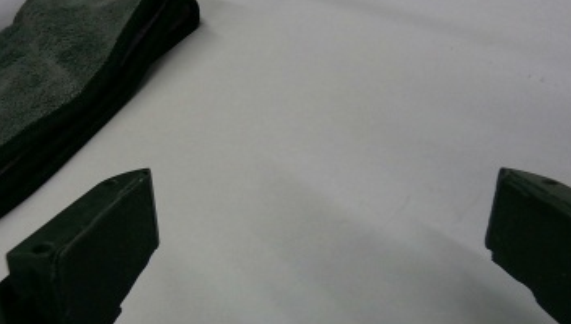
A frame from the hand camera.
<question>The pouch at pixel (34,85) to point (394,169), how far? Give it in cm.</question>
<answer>The distance is about 21.7 centimetres.</answer>
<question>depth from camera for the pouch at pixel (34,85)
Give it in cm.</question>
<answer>The pouch at pixel (34,85) sits about 21.5 centimetres away.</answer>
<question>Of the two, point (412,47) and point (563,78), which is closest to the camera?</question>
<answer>Point (563,78) is closest.</answer>
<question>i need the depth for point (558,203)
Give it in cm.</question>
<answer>Roughly 7.0 centimetres from the viewpoint.</answer>
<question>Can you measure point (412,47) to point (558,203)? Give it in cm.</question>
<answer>About 13.0 centimetres apart.</answer>
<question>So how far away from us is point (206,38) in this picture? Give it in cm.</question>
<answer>About 23.5 centimetres.</answer>
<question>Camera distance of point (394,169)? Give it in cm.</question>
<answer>14.4 centimetres or so.</answer>
